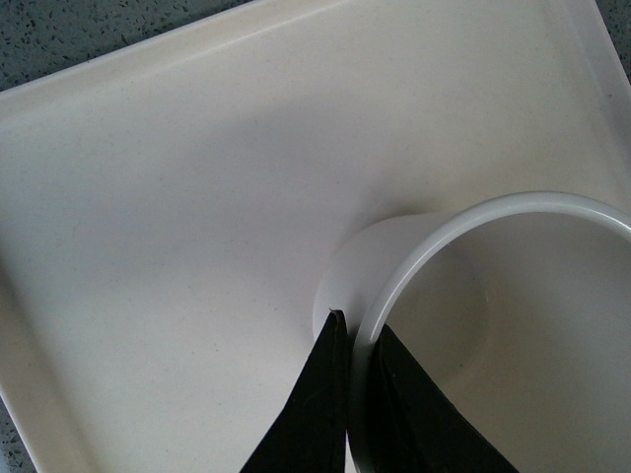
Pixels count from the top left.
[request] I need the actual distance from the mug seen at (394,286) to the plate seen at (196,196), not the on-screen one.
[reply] About 11.7 cm.
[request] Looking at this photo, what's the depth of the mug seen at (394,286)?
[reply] About 7.9 cm.
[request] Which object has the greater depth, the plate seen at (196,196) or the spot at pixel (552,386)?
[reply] The plate seen at (196,196).
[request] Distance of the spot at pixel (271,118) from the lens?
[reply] About 17.7 cm.
